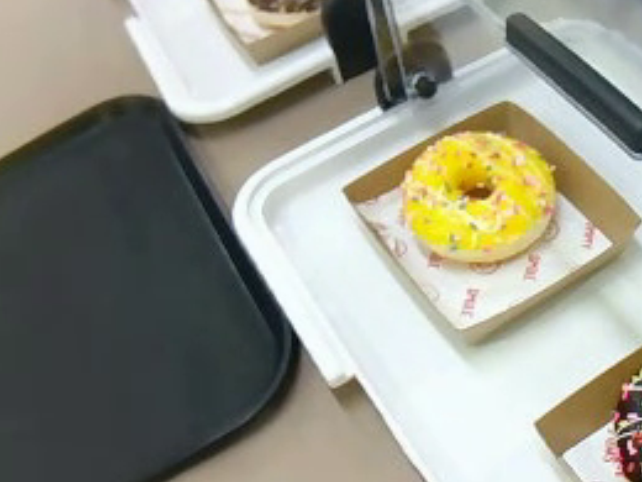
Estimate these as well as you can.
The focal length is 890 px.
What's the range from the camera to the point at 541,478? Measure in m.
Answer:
0.439
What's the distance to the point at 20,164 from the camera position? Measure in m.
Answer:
0.729
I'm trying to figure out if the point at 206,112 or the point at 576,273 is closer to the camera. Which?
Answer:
point at 576,273
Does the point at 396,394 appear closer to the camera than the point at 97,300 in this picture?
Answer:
Yep
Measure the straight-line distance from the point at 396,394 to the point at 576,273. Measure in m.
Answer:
0.124
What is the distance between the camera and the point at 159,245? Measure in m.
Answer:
0.624
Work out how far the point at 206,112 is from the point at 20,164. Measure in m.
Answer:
0.180
